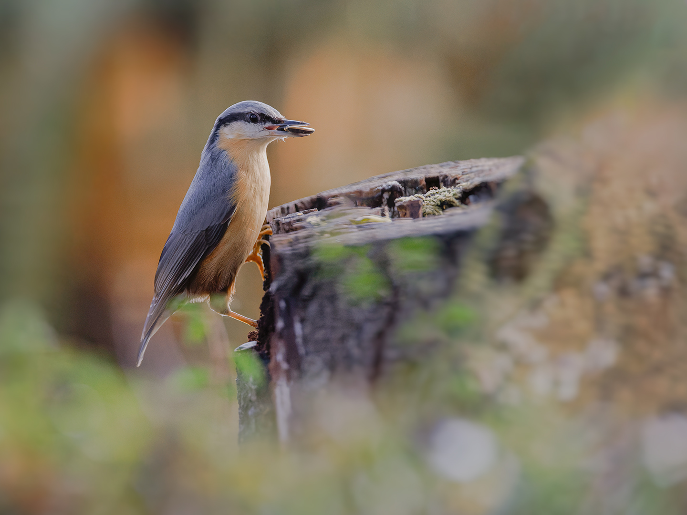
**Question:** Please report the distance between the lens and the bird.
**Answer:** Approx. 30.8 cm.

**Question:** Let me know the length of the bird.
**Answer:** Approx. 13.2 cm.

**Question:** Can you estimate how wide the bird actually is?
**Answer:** Approx. 4.1 cm.

